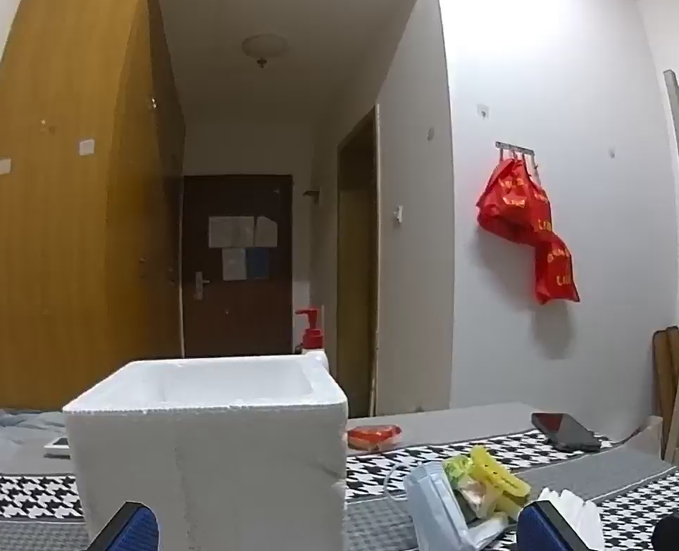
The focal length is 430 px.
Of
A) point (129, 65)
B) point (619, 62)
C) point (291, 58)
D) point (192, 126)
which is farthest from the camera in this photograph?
point (192, 126)

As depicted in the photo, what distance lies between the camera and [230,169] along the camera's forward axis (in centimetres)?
402.2

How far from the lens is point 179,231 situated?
3.852 m

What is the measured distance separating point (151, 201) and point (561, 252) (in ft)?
7.002

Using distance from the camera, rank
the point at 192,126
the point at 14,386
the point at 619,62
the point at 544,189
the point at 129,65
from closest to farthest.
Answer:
the point at 14,386, the point at 129,65, the point at 544,189, the point at 619,62, the point at 192,126

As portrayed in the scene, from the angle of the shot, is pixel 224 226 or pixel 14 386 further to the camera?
pixel 224 226

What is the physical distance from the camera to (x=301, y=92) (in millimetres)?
3396

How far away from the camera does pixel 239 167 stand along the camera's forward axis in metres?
4.046

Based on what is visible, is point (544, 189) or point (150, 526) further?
point (544, 189)

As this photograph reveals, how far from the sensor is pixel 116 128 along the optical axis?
1444 millimetres

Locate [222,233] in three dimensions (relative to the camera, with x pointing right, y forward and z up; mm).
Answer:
(-1089, 3986, 425)

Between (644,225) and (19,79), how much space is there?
3.017m

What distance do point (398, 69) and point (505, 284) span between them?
1290mm

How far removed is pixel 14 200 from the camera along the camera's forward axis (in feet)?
4.242

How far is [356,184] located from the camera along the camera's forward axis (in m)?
3.100

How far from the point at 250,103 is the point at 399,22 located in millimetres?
1857

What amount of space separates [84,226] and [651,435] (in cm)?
274.1

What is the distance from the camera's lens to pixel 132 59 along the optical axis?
5.019 ft

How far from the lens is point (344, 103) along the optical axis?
10.184 feet

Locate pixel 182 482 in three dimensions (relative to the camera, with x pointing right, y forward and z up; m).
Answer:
(-0.095, 0.224, -0.119)

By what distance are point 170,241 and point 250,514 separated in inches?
130.41

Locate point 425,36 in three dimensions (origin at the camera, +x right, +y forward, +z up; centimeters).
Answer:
(39.4, 180.9, 116.0)

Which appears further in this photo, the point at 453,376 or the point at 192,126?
the point at 192,126
